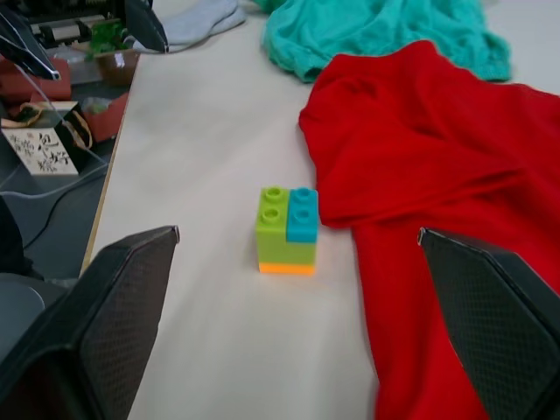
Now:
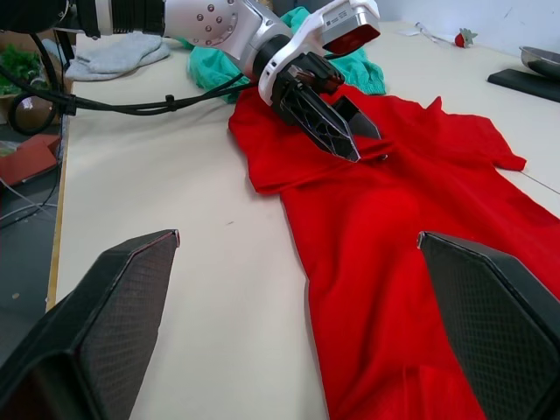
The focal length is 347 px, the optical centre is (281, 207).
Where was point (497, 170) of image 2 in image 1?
out of view
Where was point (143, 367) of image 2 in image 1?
on the gripper
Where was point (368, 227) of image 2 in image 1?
hidden
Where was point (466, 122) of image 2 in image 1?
out of view
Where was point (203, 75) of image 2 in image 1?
[277, 48]
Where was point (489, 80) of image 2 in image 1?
out of view
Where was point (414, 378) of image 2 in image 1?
out of view
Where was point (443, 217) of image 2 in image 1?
out of view
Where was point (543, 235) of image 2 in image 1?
out of view
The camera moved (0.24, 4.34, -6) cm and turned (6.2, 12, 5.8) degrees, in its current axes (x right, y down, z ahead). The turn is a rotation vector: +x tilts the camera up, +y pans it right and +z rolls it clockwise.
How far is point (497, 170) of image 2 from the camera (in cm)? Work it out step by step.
Match in image 1: out of view, so can't triangulate
Depth: about 32.4 cm
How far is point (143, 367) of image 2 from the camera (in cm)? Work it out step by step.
Match in image 1: it moves with the camera, so can't triangulate
Depth: about 7.6 cm
